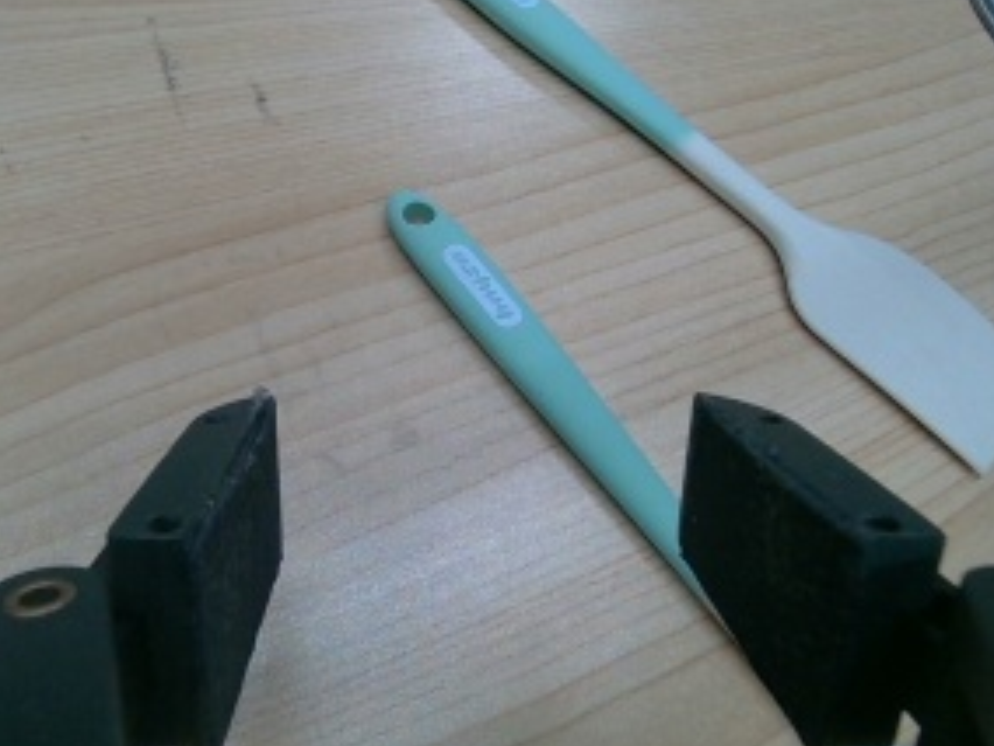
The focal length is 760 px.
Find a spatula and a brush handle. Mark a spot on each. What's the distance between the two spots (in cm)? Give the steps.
Spatula: pixel (883, 309), depth ≈ 18.4 cm
Brush handle: pixel (460, 274), depth ≈ 16.9 cm
Gap in the image plane ≈ 10.5 cm
Depth gap = 18.4 − 16.9 = 1.5 cm
Straight-line distance = √(gap in the image plane² + depth gap²) = √(10.5² + 1.5²) = 10.6 cm
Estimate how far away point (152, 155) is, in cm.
18.5
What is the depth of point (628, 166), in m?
0.200
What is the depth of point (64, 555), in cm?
14.0
